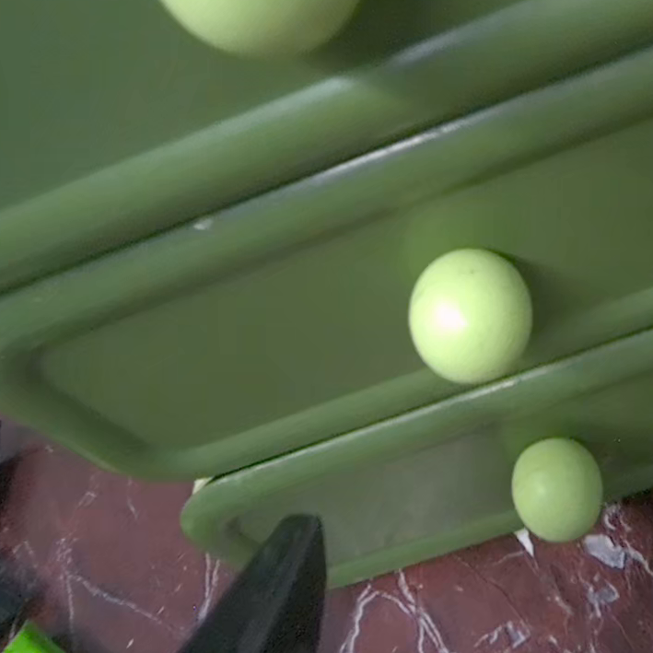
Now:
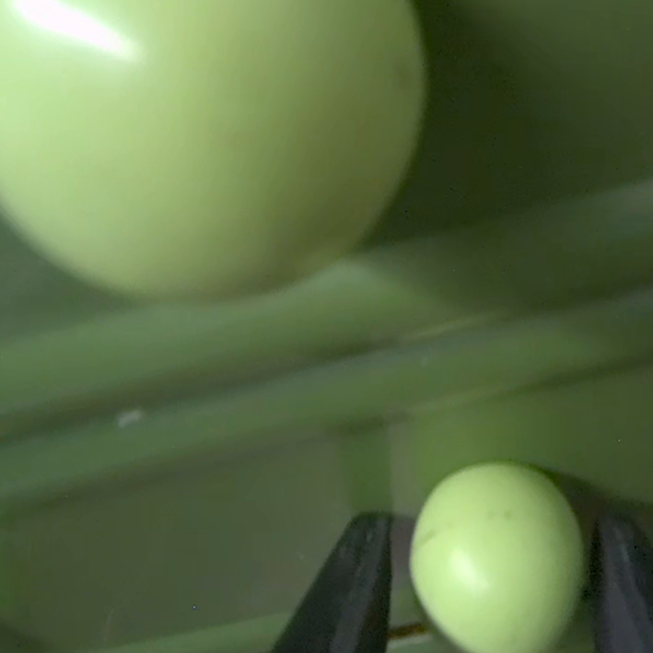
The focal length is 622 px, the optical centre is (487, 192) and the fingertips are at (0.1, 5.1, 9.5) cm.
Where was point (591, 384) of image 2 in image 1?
[521, 173]
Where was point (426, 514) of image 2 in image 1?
[417, 287]
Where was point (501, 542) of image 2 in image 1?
[458, 283]
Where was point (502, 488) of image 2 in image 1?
[467, 259]
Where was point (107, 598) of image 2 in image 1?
[195, 397]
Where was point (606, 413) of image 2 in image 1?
[536, 200]
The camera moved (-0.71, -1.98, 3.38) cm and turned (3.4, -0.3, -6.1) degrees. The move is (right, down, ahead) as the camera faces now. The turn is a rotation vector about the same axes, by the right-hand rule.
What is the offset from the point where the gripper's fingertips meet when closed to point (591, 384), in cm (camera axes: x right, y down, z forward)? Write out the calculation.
In image 1: (521, 173)
Lens distortion: small, but non-square pixels can throw off triangulation
Depth by eye ≈ 7.8 cm
Right of the camera ≈ 1.3 cm
Down from the camera ≈ 2.2 cm
Offset = (right, down, depth) − fingertips = (1.3, 2.2, 7.8) − (0.1, 5.1, 9.5) = (1.2, -2.9, -1.7) cm
Between the fingers? no
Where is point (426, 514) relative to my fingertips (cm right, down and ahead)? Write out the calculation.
In image 1: (417, 287)
Lens distortion: small
With the camera's turn undone = (417, 287) rotated by (-3.4, 0.3, 6.1) degrees = (408, 317)
Shift in y = 317 − 514 = -197 px
Pixels from centre = 317 − 192 = 125 px
Depth = (focal length × move down − pixels from centre × move ahead) / shift = (622 × (-1.98) − 125 × 3.38) / (-197) = (-1231.56 − 422.5) / (-197) = -1654.06 / (-197) = 8.4 cm
Right of the camera ≈ -0.8 cm
Down from the camera ≈ 4.1 cm
Offset = (right, down, depth) − fingertips = (-0.8, 4.1, 8.4) − (0.1, 5.1, 9.5) = (-0.9, -1.0, -1.1) cm
Between the fingers? maybe
